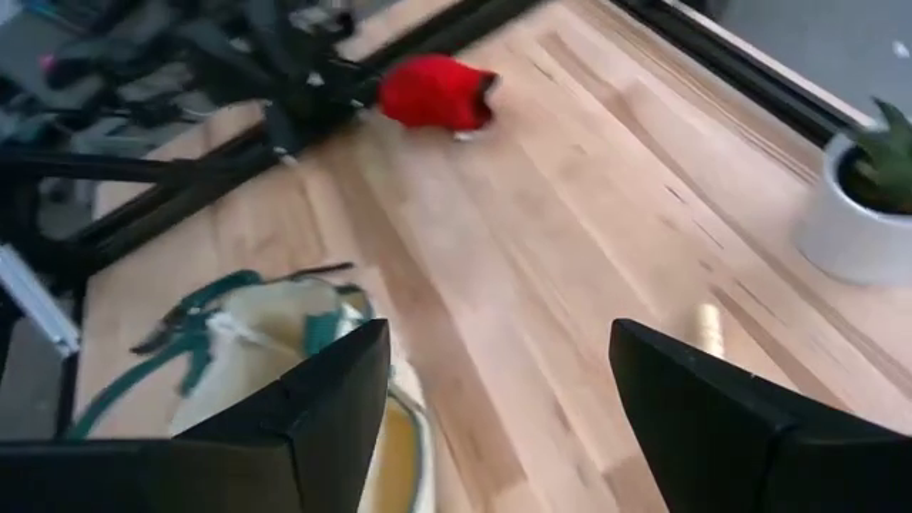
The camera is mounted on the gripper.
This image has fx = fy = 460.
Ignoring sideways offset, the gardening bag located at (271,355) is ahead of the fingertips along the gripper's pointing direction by 0.149 meters.
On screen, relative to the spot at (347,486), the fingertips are higher.
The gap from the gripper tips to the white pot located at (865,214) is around 0.266 meters.
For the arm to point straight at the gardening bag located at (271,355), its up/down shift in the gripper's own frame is 0.102 meters down.
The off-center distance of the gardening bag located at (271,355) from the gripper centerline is 0.131 meters left.
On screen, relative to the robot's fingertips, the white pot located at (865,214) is higher.
